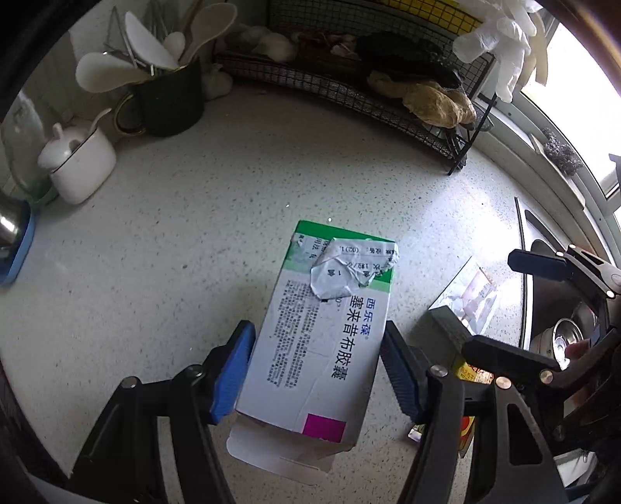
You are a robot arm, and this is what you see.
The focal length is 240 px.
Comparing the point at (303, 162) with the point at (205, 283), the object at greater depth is the point at (303, 162).
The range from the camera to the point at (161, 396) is 6 cm.
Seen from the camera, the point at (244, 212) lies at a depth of 18 cm.
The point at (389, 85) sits 20 cm from the camera.
